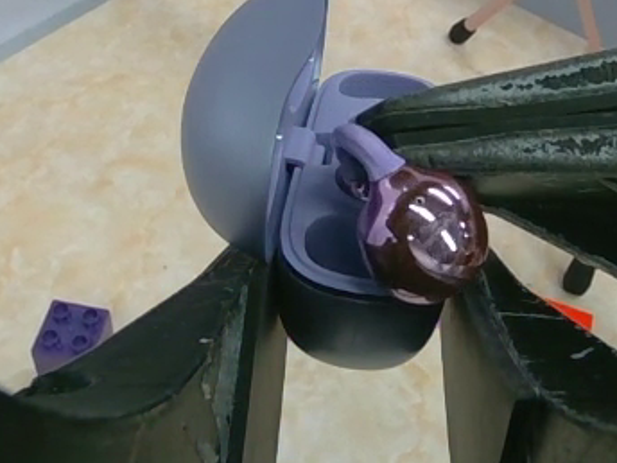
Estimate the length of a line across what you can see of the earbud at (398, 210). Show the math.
Real span ≈ 1.6 cm
Opposite edges: (359, 224), (464, 187)
Span in the image = √((464 - 359)² + (224 - 187)²) = 111 px
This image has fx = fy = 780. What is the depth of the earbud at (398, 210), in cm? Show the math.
Distance = focal length · real span / span in the image = 780 · 1.6 / 111 = 11.2 cm
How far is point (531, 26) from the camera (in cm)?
79.5
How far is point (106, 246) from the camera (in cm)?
53.9
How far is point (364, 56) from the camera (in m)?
0.722
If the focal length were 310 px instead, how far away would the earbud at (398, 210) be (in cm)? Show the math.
Distance = focal length · real span / span in the image = 310 · 1.6 / 111 = 4.5 cm
